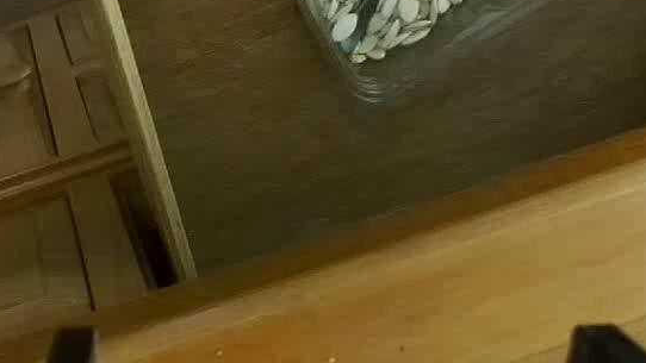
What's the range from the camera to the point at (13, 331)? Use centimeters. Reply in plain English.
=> Measured from the camera, the point at (13, 331) is 46.7 cm away.
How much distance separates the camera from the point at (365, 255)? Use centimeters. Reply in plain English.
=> Seen from the camera, the point at (365, 255) lies at a depth of 39.8 cm.
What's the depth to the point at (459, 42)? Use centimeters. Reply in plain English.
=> The point at (459, 42) has a depth from the camera of 60.1 cm.
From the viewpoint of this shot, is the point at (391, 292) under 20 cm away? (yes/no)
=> no
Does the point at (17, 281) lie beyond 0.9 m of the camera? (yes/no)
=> no
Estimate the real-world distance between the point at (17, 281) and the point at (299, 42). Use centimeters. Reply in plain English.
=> In the real scene, the point at (17, 281) and the point at (299, 42) are separated by 24.8 cm, point to point.
